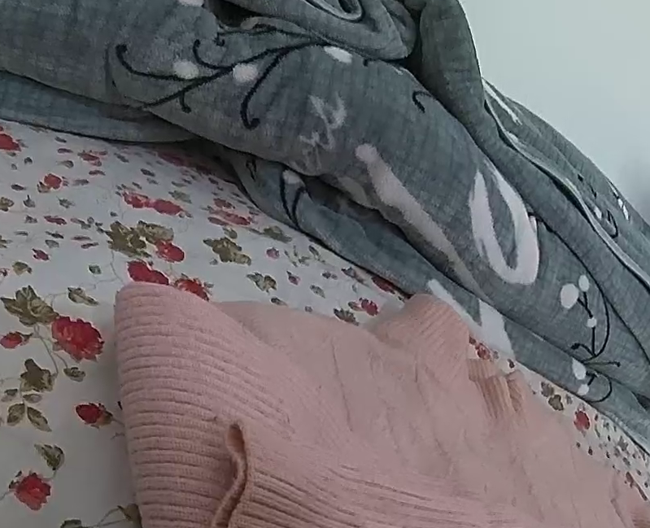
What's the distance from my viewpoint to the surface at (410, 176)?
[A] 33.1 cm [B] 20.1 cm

A

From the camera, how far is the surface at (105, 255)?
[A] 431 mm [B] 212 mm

B

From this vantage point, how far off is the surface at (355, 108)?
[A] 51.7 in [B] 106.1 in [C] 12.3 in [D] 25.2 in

C

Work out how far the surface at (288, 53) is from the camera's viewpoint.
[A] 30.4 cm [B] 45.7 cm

A

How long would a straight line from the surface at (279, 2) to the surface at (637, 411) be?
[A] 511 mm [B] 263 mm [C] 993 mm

A

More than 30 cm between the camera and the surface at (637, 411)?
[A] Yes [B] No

A

